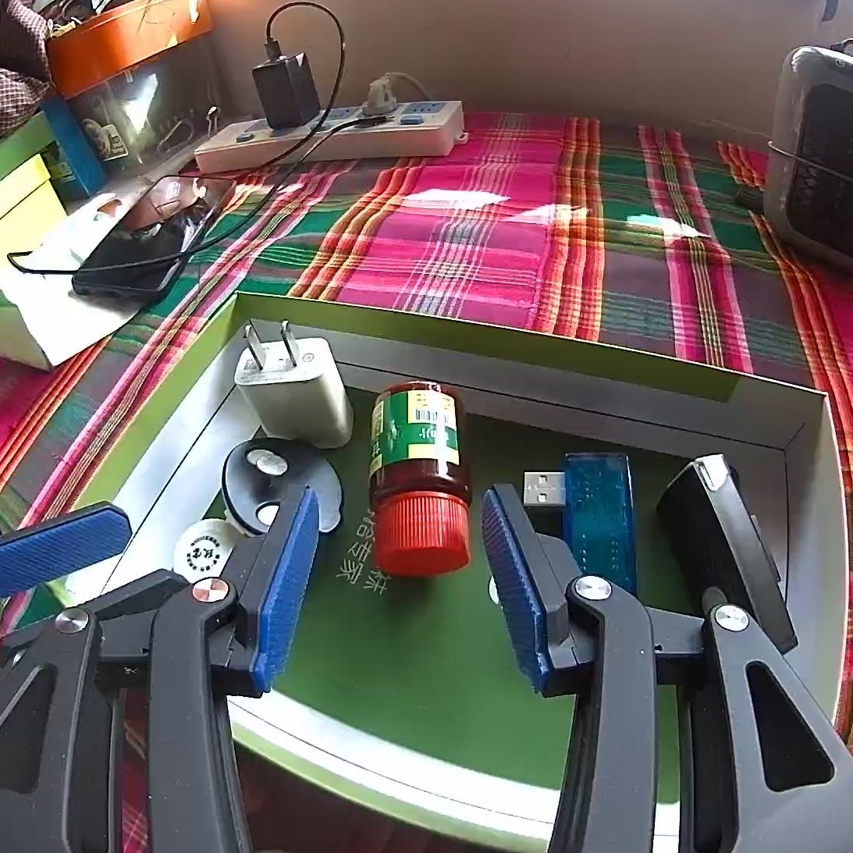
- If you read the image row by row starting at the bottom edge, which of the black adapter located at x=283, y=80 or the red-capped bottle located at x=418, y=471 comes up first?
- The red-capped bottle.
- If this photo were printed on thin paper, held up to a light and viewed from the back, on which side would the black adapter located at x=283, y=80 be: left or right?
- Right.
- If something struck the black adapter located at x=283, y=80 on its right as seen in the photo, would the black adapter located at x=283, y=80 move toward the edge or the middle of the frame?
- The edge.
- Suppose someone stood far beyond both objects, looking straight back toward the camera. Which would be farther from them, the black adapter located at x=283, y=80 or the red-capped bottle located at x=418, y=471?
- The red-capped bottle.
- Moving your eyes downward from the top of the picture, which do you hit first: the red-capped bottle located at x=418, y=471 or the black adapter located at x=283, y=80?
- The black adapter.
